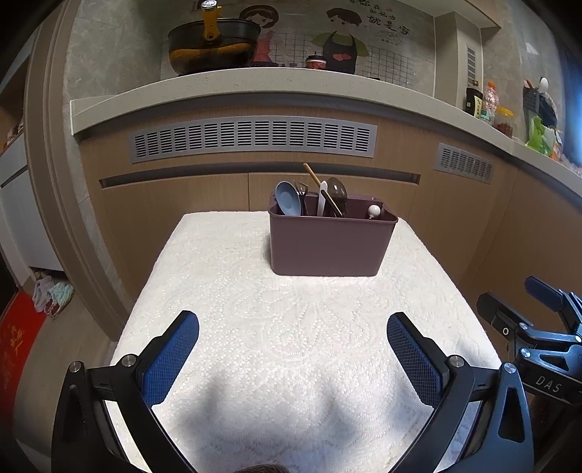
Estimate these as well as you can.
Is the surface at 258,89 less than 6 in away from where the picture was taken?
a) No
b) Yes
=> a
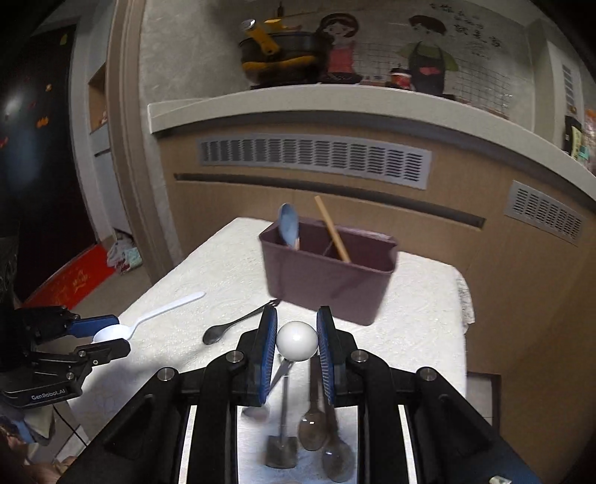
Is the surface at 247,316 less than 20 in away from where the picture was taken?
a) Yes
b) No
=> a
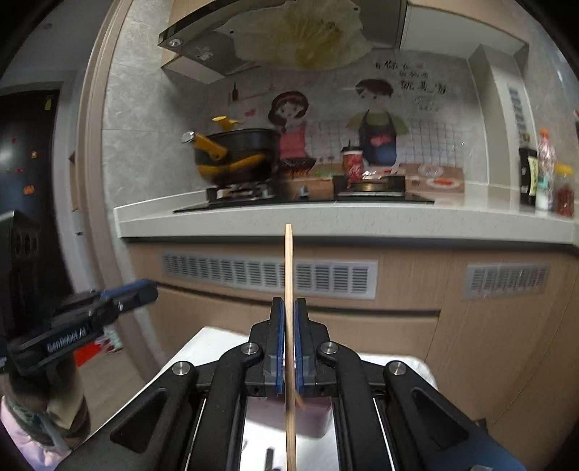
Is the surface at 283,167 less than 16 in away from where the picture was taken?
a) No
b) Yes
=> a
